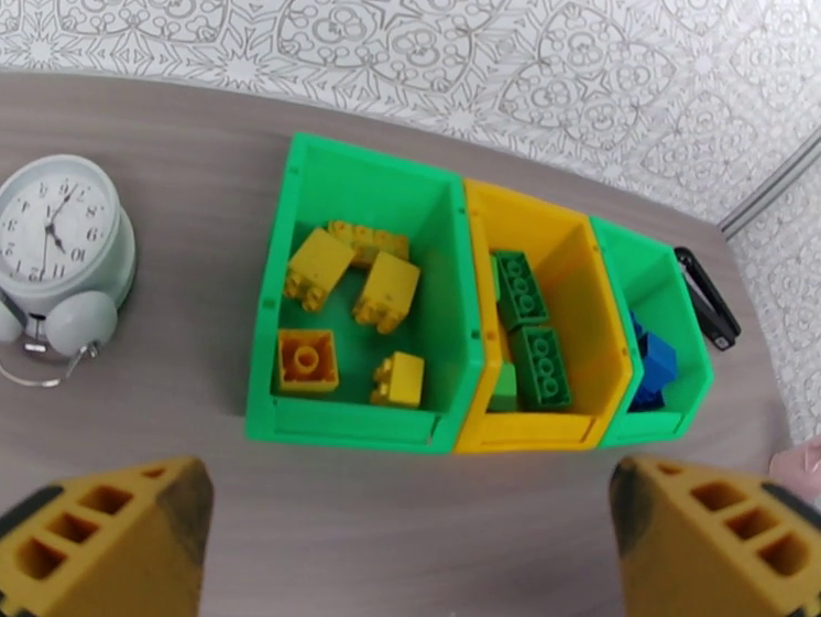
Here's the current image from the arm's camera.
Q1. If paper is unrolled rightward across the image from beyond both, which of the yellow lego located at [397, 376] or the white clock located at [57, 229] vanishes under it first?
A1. the white clock

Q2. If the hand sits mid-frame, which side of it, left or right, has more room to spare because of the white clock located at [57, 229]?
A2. right

